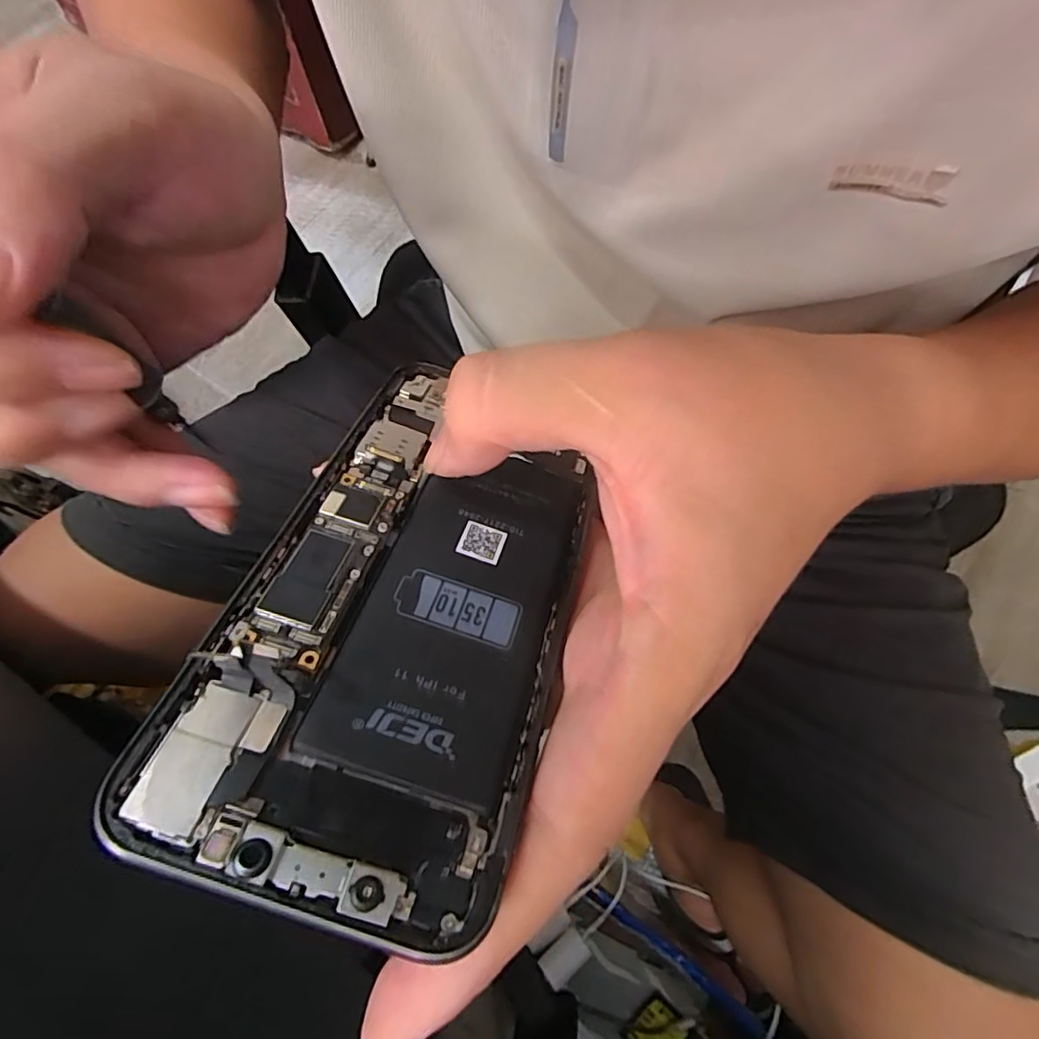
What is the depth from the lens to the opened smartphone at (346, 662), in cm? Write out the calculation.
Opposite edges: (441, 371), (259, 909)
Physical size across the line of sight ≈ 14.2 cm
Size in pixels = √((441 − 259)² + (909 − 371)²) = 568 px
Focal length ≈ 570 px
Depth = focal length × physical size / size in pixels = 570 × 14.2 / 568 = 14.2 cm
